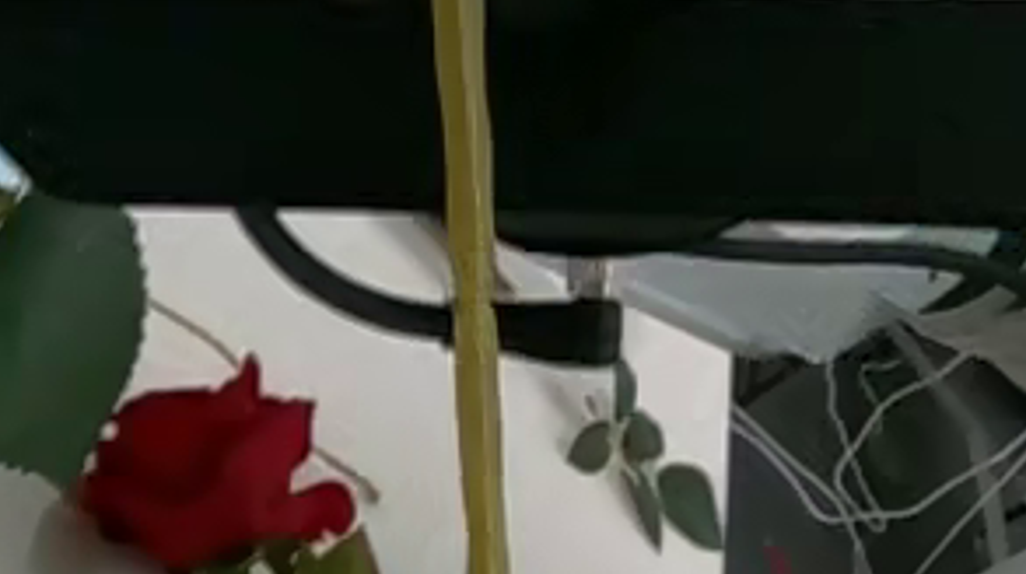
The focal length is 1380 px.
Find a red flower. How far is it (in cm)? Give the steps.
Position in the image: (173, 481)
Edge pixels: (92, 513), (308, 443)
Size in pixels = sqrt((308 - 92)^2 + (513 - 443)^2) = 227 px
Actual size: about 7.4 cm
Depth = focal length * actual size / size in pixels = 1380 * 7.4 / 227 = 45.0 cm
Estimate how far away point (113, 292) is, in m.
0.379
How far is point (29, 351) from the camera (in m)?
0.365
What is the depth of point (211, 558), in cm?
45.5
